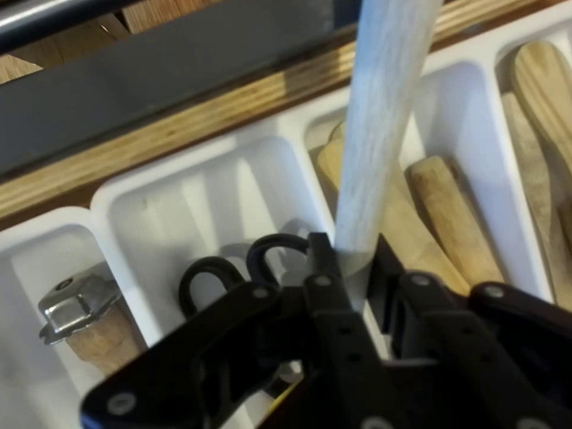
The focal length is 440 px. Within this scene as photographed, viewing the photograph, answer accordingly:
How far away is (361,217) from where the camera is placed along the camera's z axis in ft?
0.44

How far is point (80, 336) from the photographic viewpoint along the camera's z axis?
0.21 meters

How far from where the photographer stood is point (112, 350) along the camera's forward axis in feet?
0.71

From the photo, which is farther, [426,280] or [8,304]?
[8,304]

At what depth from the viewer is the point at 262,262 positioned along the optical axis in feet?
0.76

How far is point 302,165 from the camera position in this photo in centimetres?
20.4

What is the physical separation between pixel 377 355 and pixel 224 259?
0.494 ft

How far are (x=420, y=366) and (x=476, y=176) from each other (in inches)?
6.46

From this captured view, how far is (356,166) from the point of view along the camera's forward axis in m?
0.12

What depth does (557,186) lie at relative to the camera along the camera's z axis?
0.25 metres

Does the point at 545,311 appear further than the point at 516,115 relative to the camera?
No

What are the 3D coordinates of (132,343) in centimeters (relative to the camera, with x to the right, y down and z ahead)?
(-7.8, 6.6, 21.9)

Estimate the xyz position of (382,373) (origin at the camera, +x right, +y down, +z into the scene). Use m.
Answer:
(0.018, 0.031, 0.085)

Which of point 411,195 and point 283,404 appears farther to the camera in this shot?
point 411,195

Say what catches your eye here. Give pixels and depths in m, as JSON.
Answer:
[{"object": "wooden spoon", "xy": [386, 112], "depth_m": 0.110}]

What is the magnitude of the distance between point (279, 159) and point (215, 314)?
0.12m

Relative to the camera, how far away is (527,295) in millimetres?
123

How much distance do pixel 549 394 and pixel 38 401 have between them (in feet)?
0.82
